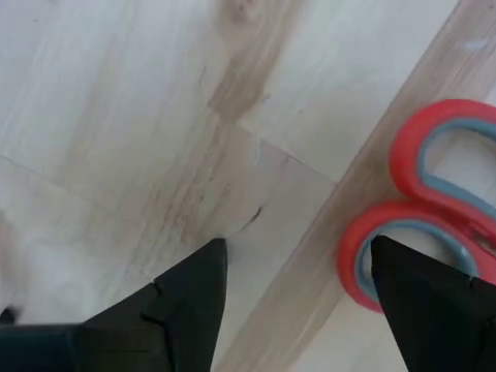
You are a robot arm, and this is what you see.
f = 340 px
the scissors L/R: right
